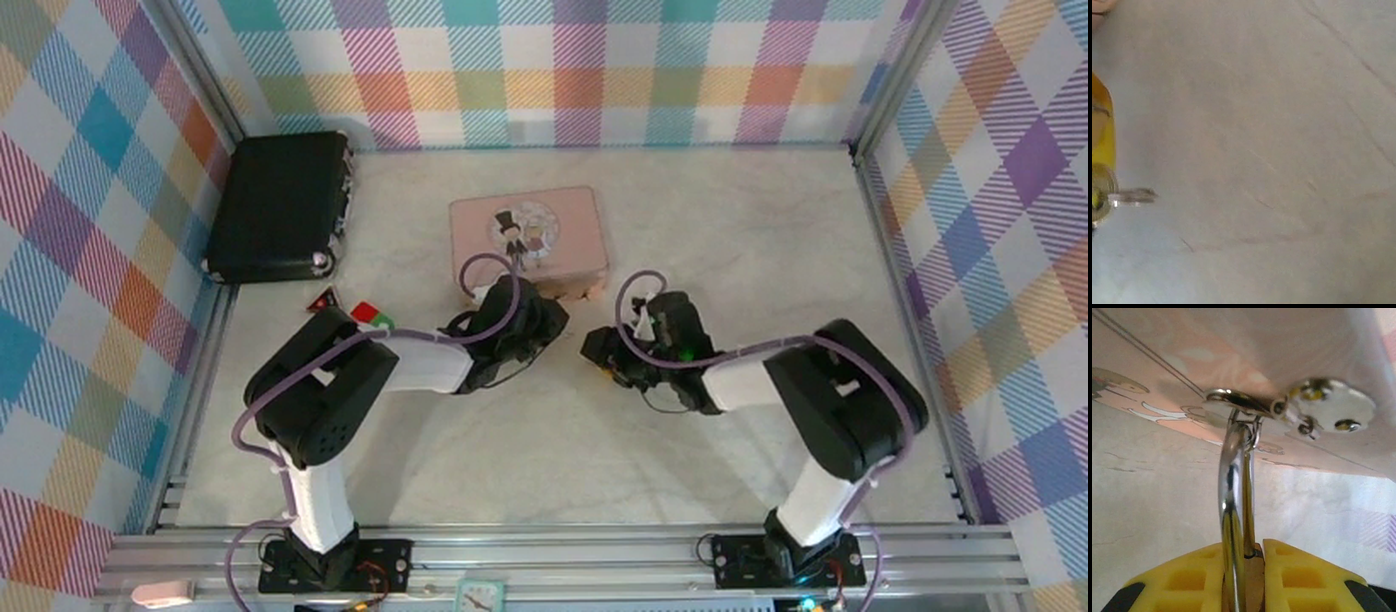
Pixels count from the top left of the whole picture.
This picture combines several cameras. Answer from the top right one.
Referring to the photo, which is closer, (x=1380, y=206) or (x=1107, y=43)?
(x=1380, y=206)

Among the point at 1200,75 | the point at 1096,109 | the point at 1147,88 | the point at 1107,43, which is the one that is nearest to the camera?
the point at 1096,109

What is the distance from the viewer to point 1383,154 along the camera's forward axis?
89mm

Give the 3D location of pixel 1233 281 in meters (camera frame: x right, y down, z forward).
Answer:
(-0.003, 0.040, 0.132)

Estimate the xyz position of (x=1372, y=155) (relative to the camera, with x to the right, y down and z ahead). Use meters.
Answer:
(0.026, 0.001, 0.091)

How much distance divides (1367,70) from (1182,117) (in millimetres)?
72

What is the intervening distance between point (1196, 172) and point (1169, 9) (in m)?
0.055

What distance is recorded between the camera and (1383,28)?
8.6cm

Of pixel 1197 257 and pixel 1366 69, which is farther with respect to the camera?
pixel 1197 257

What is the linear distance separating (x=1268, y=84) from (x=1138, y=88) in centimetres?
7.4

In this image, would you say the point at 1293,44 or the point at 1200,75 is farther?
the point at 1200,75

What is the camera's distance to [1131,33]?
167 mm

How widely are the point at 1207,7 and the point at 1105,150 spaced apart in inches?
2.05

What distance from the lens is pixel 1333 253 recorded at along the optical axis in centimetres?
10.1

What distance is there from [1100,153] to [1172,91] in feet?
0.126

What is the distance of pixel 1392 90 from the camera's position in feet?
0.283

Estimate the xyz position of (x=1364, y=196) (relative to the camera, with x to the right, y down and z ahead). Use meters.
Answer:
(0.025, 0.009, 0.093)

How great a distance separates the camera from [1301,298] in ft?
0.362

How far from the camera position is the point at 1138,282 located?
0.615 feet

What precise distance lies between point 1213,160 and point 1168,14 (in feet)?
0.173

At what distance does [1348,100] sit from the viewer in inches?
3.70

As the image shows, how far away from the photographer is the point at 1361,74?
0.091 meters

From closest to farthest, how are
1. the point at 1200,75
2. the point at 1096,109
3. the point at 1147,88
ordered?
the point at 1096,109 < the point at 1200,75 < the point at 1147,88
